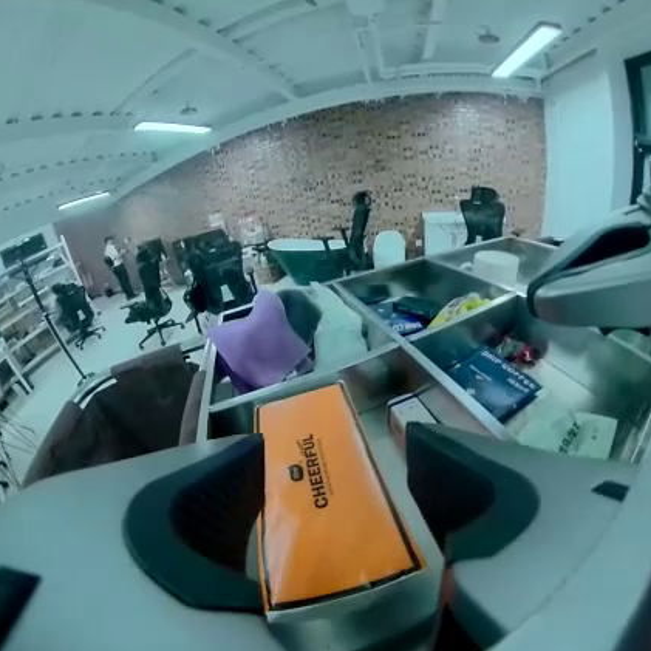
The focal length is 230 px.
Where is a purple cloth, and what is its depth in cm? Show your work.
Pixel: (260, 347)
Edge pixels: (225, 363), (288, 325)
Apparent size = √((288 - 225)² + (363 - 325)²) = 74 px
Actual size ≈ 9.3 cm
Distance = focal length × actual size / apparent size = 230 × 9.3 / 74 = 28.9 cm
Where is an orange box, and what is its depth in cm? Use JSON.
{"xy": [333, 532], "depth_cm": 10.5}
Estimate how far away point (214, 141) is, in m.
3.01
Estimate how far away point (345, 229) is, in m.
2.83
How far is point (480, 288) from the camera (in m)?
0.36
